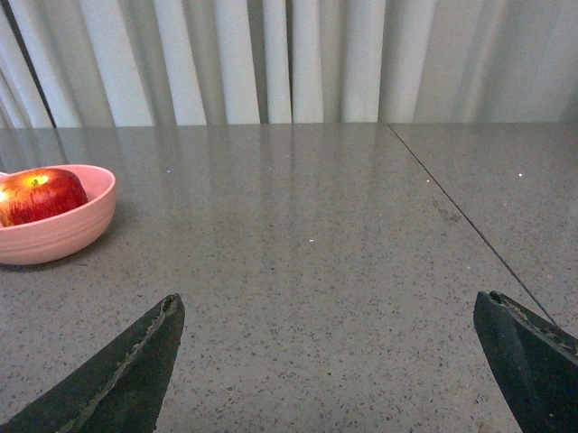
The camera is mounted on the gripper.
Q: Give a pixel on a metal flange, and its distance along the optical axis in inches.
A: metal flange not found
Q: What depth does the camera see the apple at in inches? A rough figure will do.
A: 12 in
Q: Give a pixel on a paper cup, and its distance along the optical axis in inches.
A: paper cup not found
